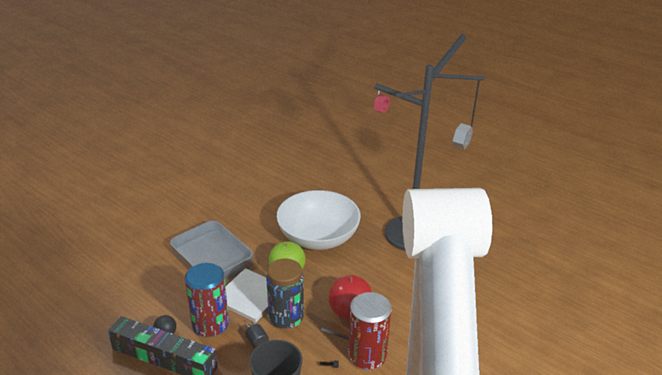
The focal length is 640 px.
Input: Tell me the distance between the camera and the point at 328,86. Answer in metres.
Output: 1.95
Input: What is the depth value of the jar located at 285,293, in metres?
Output: 1.09
Input: I'm checking: the can located at 207,299 further than 0.4 meters from the camera?
Output: yes
Input: Could you figure out which of the nut located at 382,103 and the point at 639,109 is farther away?
Output: point at 639,109
Input: Tell me the distance from the viewpoint to the tray located at 212,248. Answer in metres.
Output: 1.32
Input: Tell me which of the point at 298,227 and the point at 208,312 sits nearer to the lens.
Output: point at 208,312
